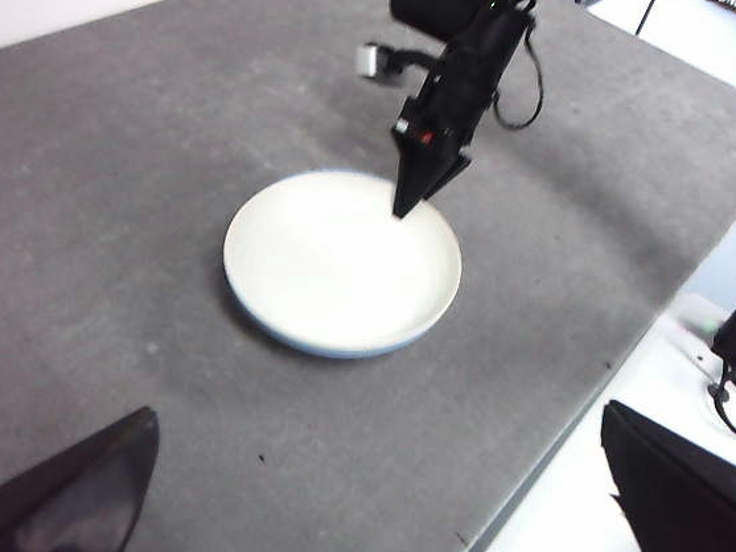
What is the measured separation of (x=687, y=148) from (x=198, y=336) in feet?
2.213

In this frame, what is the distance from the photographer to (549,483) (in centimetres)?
47.3

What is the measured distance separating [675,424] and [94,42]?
0.799 m

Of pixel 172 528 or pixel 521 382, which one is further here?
pixel 521 382

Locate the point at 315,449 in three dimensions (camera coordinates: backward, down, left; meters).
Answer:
(-0.467, 0.135, 0.041)

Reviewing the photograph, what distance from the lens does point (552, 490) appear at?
0.470 meters

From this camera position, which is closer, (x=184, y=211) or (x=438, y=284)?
(x=438, y=284)

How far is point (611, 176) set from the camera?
739 mm

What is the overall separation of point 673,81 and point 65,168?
33.22 inches

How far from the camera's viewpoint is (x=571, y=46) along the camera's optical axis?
0.935 meters

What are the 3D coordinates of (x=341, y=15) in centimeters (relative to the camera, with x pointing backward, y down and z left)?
(-91.1, -39.4, 4.0)

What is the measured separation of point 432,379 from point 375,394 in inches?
2.08

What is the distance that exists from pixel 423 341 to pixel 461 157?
0.168 m

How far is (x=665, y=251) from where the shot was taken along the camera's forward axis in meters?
0.662

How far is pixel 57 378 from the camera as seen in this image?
48.2cm

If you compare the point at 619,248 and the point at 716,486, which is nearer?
the point at 716,486

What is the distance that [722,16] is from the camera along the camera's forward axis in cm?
287.1

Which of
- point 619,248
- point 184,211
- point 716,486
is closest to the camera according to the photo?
point 716,486

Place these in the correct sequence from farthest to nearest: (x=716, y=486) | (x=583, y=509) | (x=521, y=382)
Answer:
(x=521, y=382) → (x=583, y=509) → (x=716, y=486)

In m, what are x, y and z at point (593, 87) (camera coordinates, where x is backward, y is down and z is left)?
(-0.867, -0.273, -0.328)

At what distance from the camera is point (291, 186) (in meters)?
0.608

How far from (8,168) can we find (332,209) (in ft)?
1.091

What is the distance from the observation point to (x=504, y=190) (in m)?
0.696
